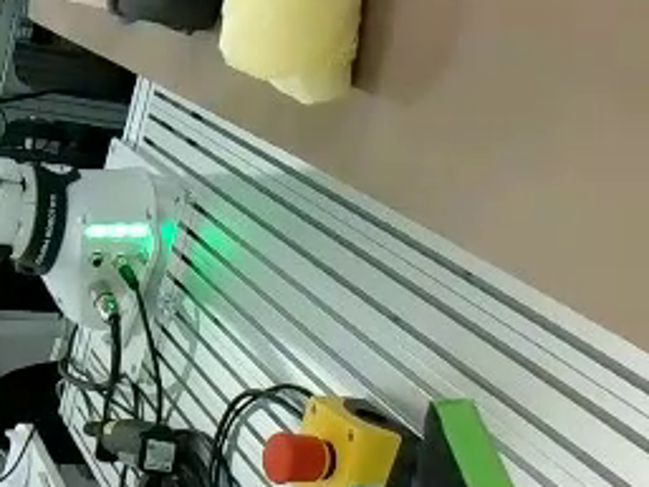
Prompt: How far back from the lens is the spot at pixel (46, 246)?
Response: 978 mm

Prompt: Which one is more distant from the lens: the spot at pixel (541, 336) or the spot at pixel (425, 362)?
Response: the spot at pixel (425, 362)

Prompt: Estimate how far from the lens the spot at pixel (483, 374) is.
Response: 628 mm

Prompt: At what distance from the camera does the spot at pixel (132, 31) appear?
Response: 808 mm

Prompt: i need the depth for the spot at pixel (99, 74)
Response: 2064 mm

